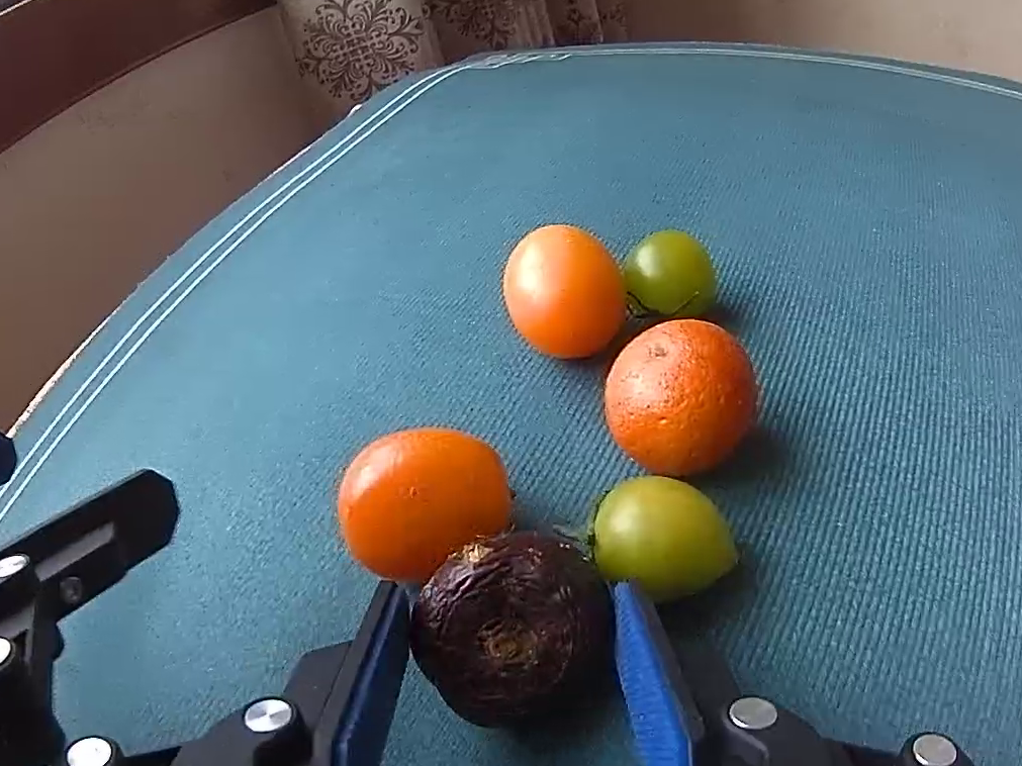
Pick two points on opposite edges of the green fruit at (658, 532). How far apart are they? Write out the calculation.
Real size ≈ 2.8 cm
Opposite edges: (640, 477), (679, 596)
Size in the image = √((679 − 640)² + (596 − 477)²) = 125 px
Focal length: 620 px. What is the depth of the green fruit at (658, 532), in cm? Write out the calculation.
Depth = focal length × real size / size in the image = 620 × 2.8 / 125 = 13.9 cm
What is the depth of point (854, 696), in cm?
11.2
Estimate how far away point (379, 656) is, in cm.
9.6
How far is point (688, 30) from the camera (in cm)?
114.5
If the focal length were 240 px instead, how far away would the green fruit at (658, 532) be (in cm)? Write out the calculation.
Depth = focal length × real size / size in the image = 240 × 2.8 / 125 = 5.4 cm
